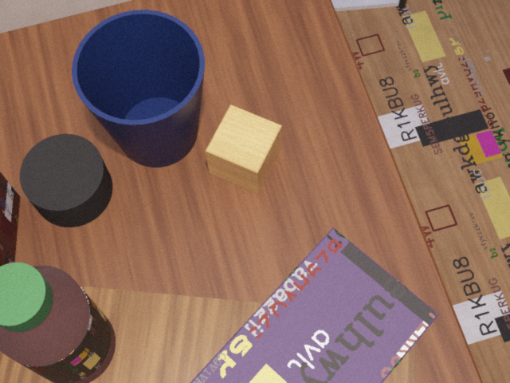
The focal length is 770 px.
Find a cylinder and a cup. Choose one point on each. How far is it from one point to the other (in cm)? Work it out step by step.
Cylinder: at (66, 180), depth ≈ 47.5 cm
Cup: at (143, 84), depth ≈ 51.2 cm
Difference in the image plane ≈ 7.7 cm
Depth difference = 51.2 − 47.5 = 3.7 cm
Straight-line distance = √(difference in the image plane² + depth difference²) = √(7.7² + 3.7²) = 8.5 cm
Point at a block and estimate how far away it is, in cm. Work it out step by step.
Position in the image: (244, 148)
Opposite edges: (230, 181), (257, 116)
Apparent size = √((257 − 230)² + (181 − 116)²) = 70 px
True size ≈ 4.7 cm
Distance from the camera = focal length × true size / apparent size = 770 × 4.7 / 70 = 51.7 cm
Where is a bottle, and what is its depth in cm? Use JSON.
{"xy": [52, 325], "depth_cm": 37.0}
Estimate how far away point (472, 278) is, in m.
1.355
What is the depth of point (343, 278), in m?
0.388
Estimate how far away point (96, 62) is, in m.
0.467
